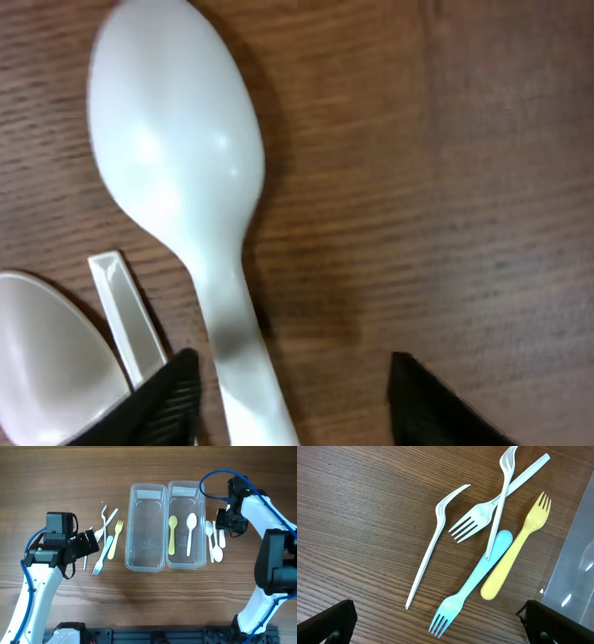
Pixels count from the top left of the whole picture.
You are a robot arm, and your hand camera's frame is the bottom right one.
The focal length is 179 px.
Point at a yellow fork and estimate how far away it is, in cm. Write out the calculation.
Position in the image: (515, 548)
Edges: (485, 599), (548, 499)
Apparent size = sqrt((548 - 485)^2 + (599 - 499)^2) = 118 px
Actual size ≈ 15.7 cm
Distance from the camera = focal length * actual size / apparent size = 179 * 15.7 / 118 = 23.8 cm
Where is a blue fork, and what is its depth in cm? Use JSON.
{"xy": [471, 584], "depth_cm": 22.2}
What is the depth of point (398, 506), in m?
0.217
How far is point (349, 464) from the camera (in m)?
0.210
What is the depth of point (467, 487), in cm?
22.6
